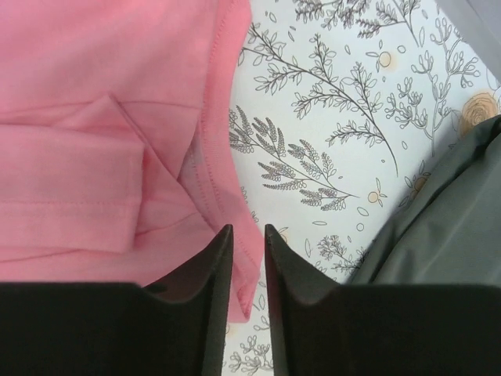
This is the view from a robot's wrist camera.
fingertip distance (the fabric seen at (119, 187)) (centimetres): 7
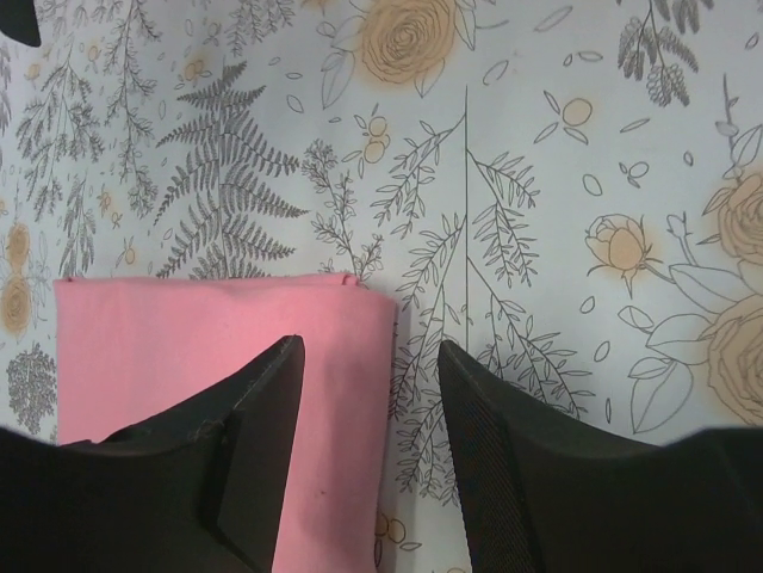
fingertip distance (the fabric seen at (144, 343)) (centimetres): 13
